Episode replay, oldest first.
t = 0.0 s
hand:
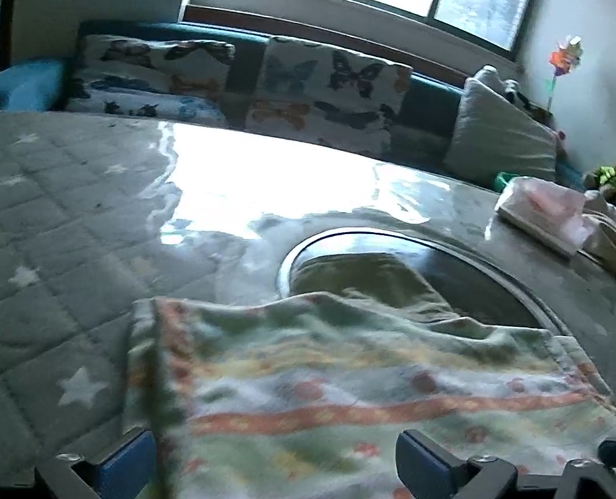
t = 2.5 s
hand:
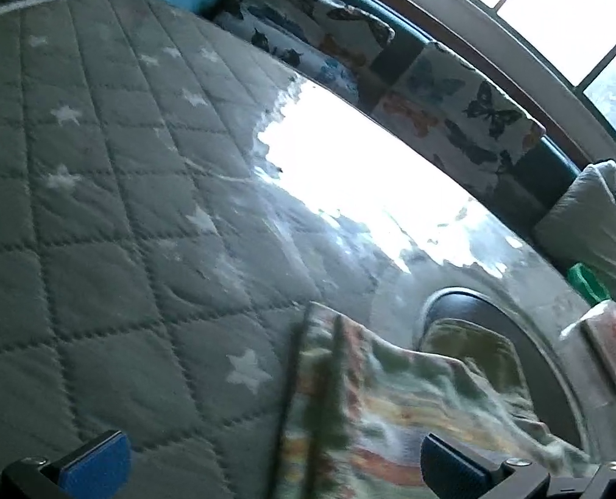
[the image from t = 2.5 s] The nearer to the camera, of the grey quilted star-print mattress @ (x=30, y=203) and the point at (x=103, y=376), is the point at (x=103, y=376).
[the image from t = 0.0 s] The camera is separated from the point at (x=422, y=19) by 255.4cm.
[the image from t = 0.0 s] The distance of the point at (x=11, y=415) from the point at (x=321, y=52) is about 180.1cm.
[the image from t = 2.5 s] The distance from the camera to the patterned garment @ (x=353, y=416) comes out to 20.1cm.
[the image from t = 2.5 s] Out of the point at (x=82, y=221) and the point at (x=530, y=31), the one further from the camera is the point at (x=530, y=31).
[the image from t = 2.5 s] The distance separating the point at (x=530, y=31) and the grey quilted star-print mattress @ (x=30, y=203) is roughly 287.4cm.
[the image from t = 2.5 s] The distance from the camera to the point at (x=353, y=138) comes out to 49.0cm.
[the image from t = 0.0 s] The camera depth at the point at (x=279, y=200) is 41.6cm.
